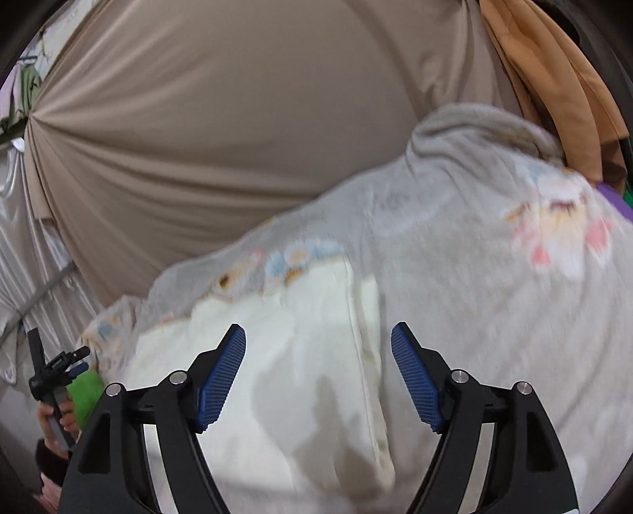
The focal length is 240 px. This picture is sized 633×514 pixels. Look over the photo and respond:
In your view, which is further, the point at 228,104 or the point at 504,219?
the point at 228,104

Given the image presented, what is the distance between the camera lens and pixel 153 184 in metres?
0.557

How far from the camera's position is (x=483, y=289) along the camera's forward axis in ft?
0.734

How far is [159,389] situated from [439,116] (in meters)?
0.572

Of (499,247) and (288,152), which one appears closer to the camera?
(499,247)

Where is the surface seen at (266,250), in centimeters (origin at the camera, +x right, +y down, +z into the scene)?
(-11.9, -3.3, 54.7)

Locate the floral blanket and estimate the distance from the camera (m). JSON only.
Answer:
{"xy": [475, 269], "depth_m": 0.251}

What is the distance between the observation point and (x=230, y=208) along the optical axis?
633 millimetres

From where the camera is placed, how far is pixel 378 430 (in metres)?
0.154

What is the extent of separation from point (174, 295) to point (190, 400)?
29.45 inches

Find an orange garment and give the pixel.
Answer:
(554,79)

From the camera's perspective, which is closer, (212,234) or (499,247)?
(499,247)

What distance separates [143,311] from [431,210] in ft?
3.080

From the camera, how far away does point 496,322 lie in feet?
0.611

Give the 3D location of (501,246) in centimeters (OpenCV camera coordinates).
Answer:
(23.5, -2.5, 24.9)

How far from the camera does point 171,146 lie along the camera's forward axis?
1.610ft

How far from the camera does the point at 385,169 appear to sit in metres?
0.558

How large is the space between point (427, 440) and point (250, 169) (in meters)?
0.625

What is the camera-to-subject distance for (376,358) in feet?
0.725
